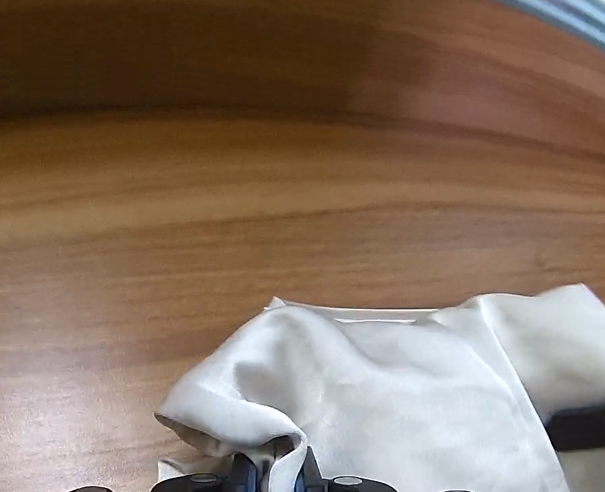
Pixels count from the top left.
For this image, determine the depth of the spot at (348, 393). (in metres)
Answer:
Roughly 0.144 m from the viewpoint.
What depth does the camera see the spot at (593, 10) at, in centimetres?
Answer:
The spot at (593, 10) sits about 36.0 cm away.
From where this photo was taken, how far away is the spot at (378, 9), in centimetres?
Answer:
I'd estimate 30.5 cm.
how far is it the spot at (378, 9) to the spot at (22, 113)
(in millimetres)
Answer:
roughly 232 mm
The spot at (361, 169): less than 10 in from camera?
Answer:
nope
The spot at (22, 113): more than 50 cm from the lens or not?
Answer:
nope
